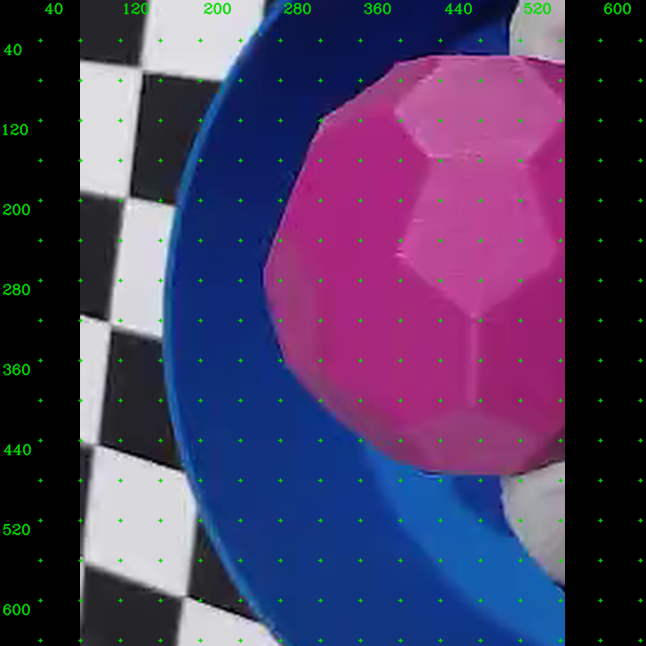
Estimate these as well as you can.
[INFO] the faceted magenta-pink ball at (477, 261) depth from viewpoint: 106 mm
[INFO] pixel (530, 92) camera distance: 111 mm
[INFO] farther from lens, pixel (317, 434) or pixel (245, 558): Pixel (317, 434)
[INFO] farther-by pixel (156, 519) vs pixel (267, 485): 42 mm
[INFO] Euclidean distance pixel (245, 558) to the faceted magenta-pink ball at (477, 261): 61 mm
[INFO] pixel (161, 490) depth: 204 mm
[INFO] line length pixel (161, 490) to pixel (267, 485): 46 mm
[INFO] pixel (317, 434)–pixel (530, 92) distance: 76 mm
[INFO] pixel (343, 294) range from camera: 113 mm
